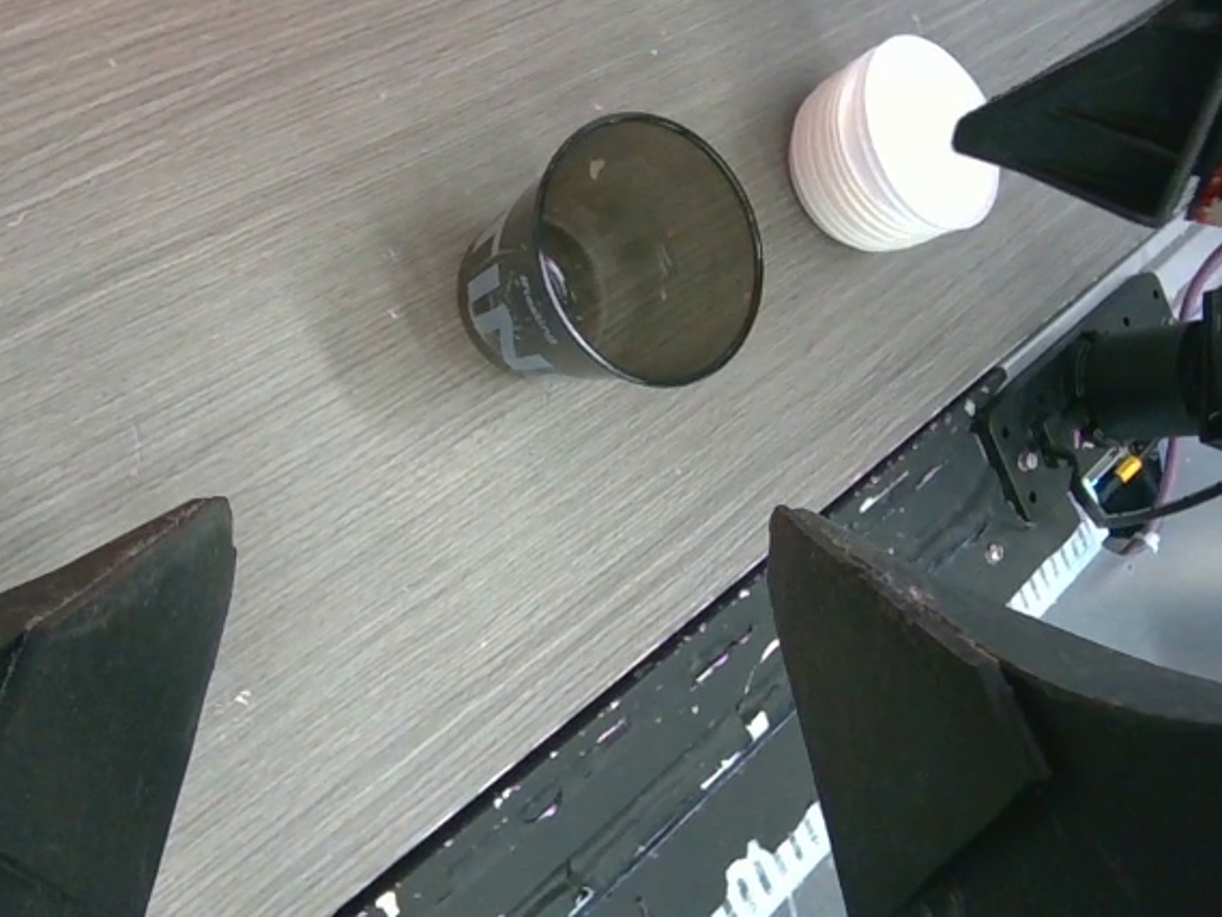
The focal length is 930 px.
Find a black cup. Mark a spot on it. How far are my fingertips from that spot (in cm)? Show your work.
Where the fingertips would meet: pixel (497, 518), depth ≈ 14.9 cm
Black cup: pixel (611, 278), depth ≈ 37.4 cm
Ahead = object depth − fingertip depth = 37.4 − 14.9 = 22.5 cm
Right of the fingertips ≈ 4.2 cm
Down from the fingertips ≈ -7.0 cm
Total distance = √(ahead² + right² + down²) = √(22.5² + 4.2² + (-7.0)²) = 23.9 cm
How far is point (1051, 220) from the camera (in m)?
0.55
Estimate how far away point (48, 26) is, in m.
0.30
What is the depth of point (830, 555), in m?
0.12
